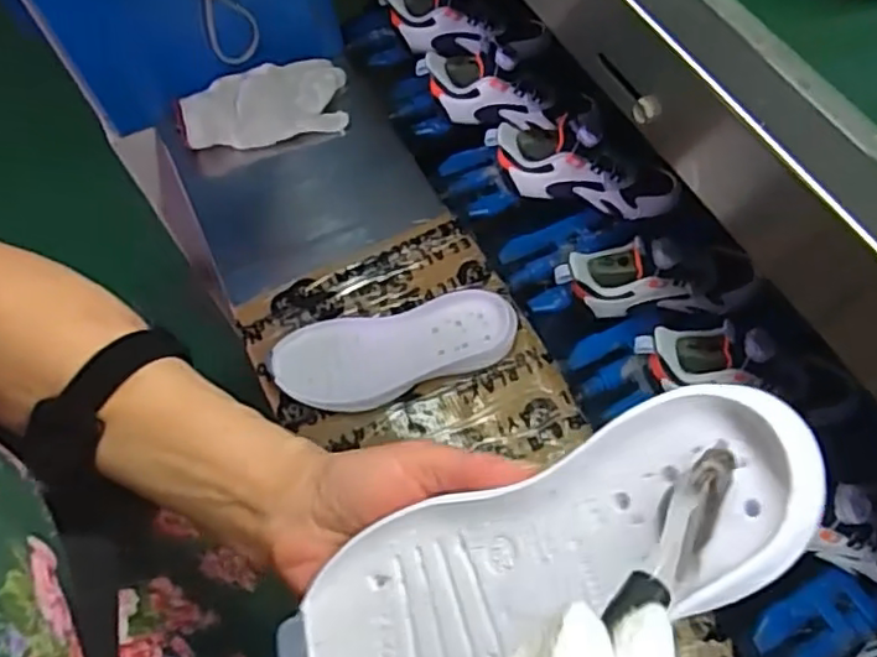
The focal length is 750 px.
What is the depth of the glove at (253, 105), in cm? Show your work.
Endpoints: (178, 117), (345, 85)
True span ≈ 19.4 cm
Span in the image = sqrt((345 - 178)^2 + (117 - 85)^2) = 170 px
Distance = focal length * true span / span in the image = 750 * 19.4 / 170 = 85.6 cm
